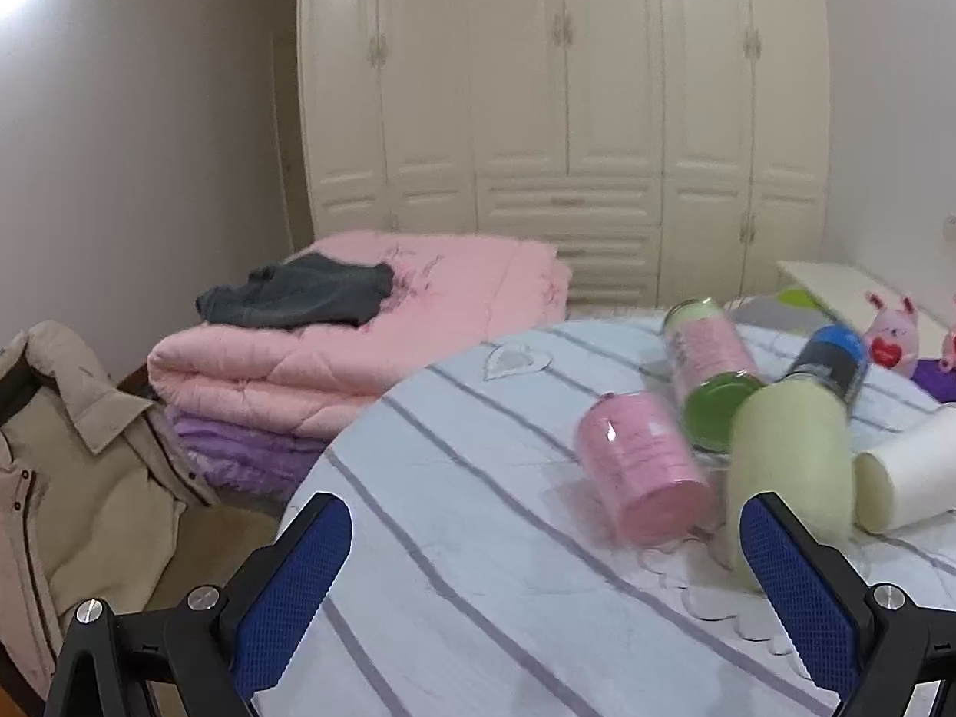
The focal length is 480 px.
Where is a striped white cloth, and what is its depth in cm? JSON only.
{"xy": [495, 681], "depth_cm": 17.0}
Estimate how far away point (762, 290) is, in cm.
200.1
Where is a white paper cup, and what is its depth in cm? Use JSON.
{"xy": [930, 469], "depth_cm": 20.1}
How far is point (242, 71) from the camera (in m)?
2.35
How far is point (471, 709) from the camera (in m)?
0.16
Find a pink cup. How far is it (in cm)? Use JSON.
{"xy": [631, 449], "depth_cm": 24.1}
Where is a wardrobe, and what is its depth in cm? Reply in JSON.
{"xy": [584, 53], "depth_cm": 160.9}
